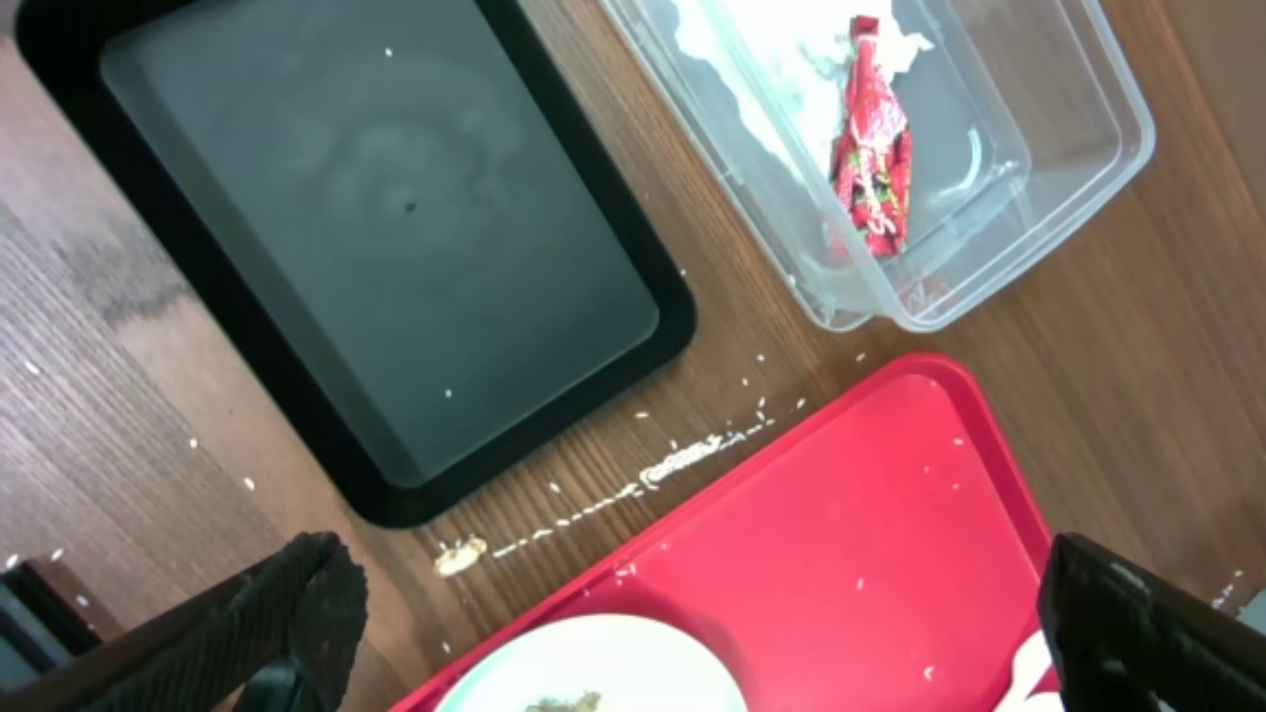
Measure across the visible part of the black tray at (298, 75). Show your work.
Actual size ≈ 20.2 cm
Opposite edges: (191, 280), (541, 48)
Size in pixels = √((541 − 191)² + (280 − 48)²) = 420 px
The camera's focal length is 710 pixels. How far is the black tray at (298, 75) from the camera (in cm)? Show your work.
Distance = focal length × actual size ÷ size in pixels = 710 × 20.2 ÷ 420 = 34.1 cm
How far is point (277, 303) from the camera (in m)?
0.341
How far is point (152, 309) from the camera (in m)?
0.327
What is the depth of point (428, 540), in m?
0.363
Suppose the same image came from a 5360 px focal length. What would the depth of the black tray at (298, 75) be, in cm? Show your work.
Distance = focal length × actual size ÷ size in pixels = 5360 × 20.2 ÷ 420 = 257.8 cm
